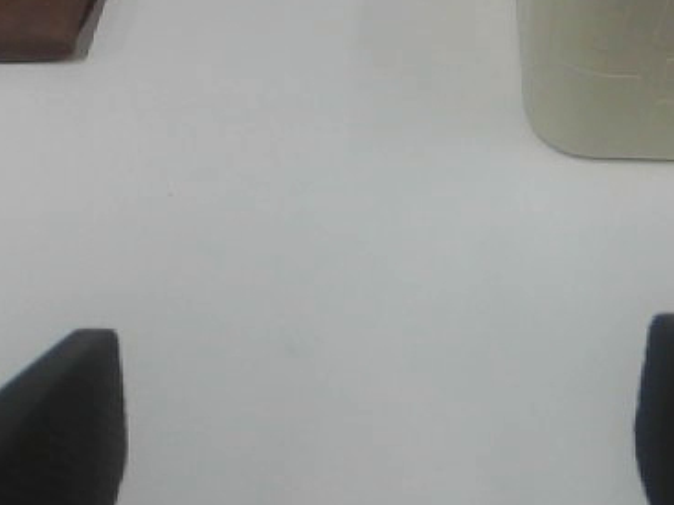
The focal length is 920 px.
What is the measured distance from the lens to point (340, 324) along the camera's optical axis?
1.310 feet

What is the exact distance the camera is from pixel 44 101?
1.568 ft

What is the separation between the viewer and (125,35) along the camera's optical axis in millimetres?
503

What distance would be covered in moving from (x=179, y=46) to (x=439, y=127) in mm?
152

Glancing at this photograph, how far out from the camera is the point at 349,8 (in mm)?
508

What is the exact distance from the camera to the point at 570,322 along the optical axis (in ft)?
1.294

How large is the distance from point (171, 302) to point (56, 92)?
0.148 meters

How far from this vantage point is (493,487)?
14.10 inches

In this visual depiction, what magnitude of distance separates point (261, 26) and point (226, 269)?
6.23 inches

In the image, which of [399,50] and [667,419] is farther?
[399,50]

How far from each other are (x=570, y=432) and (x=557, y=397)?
0.015 m

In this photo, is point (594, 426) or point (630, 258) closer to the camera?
point (594, 426)

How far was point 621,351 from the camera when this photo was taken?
386 mm

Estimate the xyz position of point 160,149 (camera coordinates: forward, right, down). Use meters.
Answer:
(0.457, -0.087, -0.051)

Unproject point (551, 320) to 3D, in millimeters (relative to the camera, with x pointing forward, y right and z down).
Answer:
(395, 92, 29)

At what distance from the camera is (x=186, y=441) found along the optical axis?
374 mm

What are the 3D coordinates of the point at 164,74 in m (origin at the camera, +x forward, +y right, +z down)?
(0.486, -0.092, -0.095)

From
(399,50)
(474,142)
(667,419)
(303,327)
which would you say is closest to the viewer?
(667,419)

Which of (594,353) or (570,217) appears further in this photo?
(570,217)

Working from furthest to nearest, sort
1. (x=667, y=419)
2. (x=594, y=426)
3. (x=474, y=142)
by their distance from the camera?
(x=474, y=142) → (x=594, y=426) → (x=667, y=419)

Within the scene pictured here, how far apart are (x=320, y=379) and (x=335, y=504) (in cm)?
5.0

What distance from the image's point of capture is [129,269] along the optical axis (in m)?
0.419

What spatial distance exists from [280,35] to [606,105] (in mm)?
188
